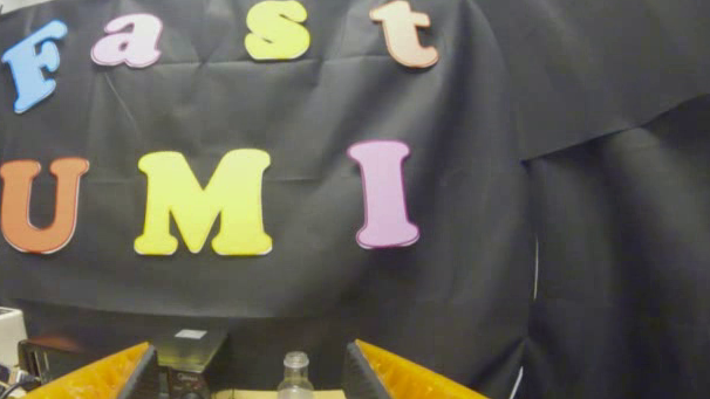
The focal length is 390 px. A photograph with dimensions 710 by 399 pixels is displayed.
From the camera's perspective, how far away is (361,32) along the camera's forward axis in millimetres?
1013

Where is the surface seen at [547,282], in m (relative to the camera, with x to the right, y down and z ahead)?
(0.510, 0.229, 0.854)

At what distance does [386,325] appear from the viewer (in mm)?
909

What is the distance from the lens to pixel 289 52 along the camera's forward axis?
3.131 feet

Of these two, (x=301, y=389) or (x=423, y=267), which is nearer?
(x=301, y=389)

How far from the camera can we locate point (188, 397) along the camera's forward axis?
430 mm

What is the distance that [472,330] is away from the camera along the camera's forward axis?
0.91 m

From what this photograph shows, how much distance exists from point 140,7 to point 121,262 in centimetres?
85.3

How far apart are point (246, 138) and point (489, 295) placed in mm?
782

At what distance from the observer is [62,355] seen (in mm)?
412

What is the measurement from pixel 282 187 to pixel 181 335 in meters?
0.47

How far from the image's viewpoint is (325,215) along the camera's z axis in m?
0.91

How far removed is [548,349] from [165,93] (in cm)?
125.3

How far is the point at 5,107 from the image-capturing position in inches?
27.01

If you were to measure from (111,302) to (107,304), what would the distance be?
16mm

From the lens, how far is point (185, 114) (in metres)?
0.87

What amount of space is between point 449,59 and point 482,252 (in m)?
0.61

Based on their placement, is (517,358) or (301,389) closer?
(301,389)

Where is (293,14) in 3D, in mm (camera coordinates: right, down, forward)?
(-146, -620, 978)

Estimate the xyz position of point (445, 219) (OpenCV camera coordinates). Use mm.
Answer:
(242, 57, 967)

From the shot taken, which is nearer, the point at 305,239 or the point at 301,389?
the point at 301,389
